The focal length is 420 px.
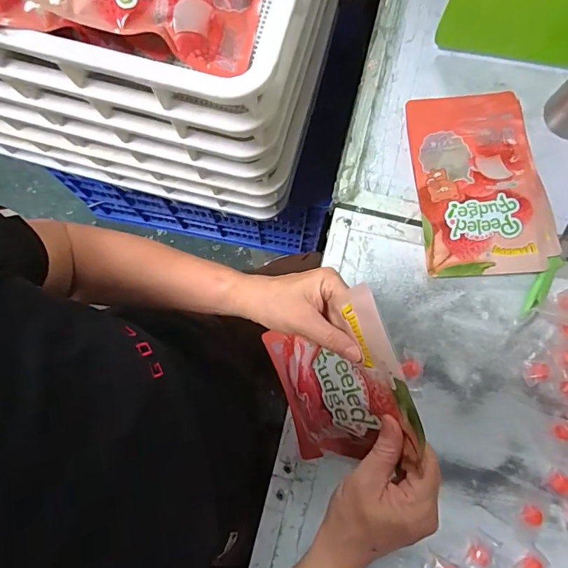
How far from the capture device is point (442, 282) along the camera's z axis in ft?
1.835

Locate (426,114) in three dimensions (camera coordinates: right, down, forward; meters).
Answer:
(0.203, -0.240, 0.592)

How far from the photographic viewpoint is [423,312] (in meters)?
0.552

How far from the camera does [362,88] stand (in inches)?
23.89

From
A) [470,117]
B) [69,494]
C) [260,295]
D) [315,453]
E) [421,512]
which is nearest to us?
[421,512]

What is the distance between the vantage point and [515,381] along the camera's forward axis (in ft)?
1.756

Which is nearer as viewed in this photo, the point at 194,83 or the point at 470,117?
the point at 194,83

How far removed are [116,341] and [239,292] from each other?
0.130m

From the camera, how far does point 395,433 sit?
0.337 meters

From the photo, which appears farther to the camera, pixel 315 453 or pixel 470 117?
pixel 470 117

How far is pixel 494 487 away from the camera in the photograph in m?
0.508

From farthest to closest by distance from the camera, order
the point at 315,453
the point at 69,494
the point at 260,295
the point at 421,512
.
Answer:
the point at 69,494 > the point at 315,453 > the point at 260,295 > the point at 421,512

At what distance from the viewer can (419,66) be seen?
623 millimetres

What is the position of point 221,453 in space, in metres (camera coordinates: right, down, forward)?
(-0.088, 0.240, 0.591)

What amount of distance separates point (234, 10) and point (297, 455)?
513 mm

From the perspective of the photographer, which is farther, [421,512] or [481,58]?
[481,58]

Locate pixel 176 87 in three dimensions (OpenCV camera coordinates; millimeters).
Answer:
(-105, -192, 406)

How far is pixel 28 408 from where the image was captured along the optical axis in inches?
9.31

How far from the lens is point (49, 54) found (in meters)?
0.410

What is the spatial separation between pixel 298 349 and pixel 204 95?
274 millimetres

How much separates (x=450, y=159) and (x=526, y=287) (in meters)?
0.201

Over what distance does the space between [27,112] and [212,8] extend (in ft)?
1.069

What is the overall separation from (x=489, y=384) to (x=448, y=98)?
1.314 ft
